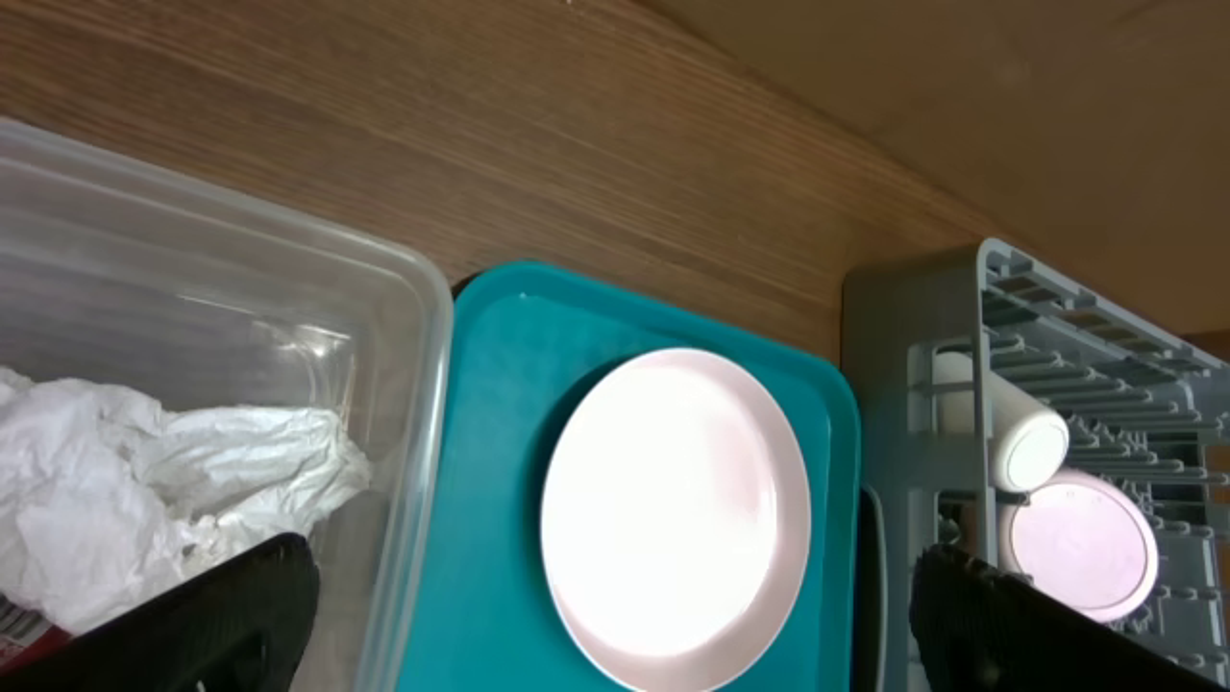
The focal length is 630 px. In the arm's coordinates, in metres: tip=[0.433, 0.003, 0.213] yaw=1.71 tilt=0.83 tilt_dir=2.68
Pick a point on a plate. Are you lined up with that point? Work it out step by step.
Plate: at (677, 506)
Spot straight below the gripper: (411, 518)
Error right in the image ≈ 0.178 m
Error up in the image ≈ -0.003 m
Image right, in the arm's axes = (cos(yaw), sin(yaw)) = (cos(1.71), sin(1.71)) = (-0.139, 0.990)
Image up, in the arm's axes = (-sin(yaw), cos(yaw)) = (-0.990, -0.139)
Move = error right × image right + error up × image up = 0.178 × (-0.139, 0.990) + (-0.003) × (-0.990, -0.139) = (-0.022, 0.177) m
New position = tip + move = (0.433, 0.003) + (-0.022, 0.177) = (0.411, 0.180) m
Distance to move = √((-0.022)² + 0.177²) = 0.178 m
Lined up (within 0.02 m)? 0.178 ≥ 0.02, so no
